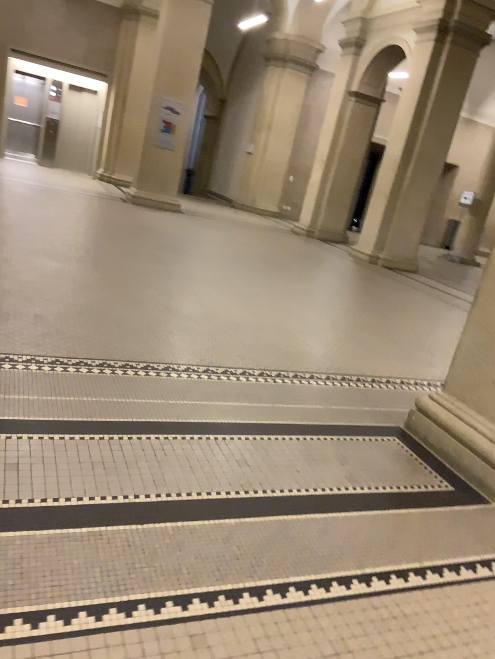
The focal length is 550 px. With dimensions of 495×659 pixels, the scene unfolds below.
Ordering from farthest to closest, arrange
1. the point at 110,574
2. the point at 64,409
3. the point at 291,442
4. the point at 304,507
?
the point at 291,442
the point at 64,409
the point at 304,507
the point at 110,574

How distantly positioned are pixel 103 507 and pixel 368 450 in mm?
1451

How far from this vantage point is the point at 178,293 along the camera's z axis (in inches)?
190

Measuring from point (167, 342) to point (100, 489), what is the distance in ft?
5.71

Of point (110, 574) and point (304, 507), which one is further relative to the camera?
point (304, 507)

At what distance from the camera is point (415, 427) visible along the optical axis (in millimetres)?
3049

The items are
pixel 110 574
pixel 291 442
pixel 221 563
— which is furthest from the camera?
pixel 291 442

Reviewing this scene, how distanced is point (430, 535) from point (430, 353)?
2.87 meters

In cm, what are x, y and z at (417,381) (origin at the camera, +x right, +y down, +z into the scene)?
(124, 43, 399)

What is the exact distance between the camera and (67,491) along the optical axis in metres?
1.92

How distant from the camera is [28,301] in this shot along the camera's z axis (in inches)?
151

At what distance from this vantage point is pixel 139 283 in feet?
15.9

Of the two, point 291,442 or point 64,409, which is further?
point 291,442

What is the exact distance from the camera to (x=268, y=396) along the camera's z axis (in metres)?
3.18

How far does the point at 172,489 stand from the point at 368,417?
5.00 ft

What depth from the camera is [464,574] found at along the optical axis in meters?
1.97

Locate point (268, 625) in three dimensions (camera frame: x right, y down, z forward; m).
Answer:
(0.06, 0.87, 1.57)

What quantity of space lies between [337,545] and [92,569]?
2.85ft

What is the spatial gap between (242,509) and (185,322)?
7.37ft

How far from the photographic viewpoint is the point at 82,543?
171cm

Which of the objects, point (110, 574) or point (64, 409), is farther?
point (64, 409)

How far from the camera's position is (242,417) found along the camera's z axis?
285cm

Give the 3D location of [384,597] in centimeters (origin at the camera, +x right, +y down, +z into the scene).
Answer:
(45, 90, 179)
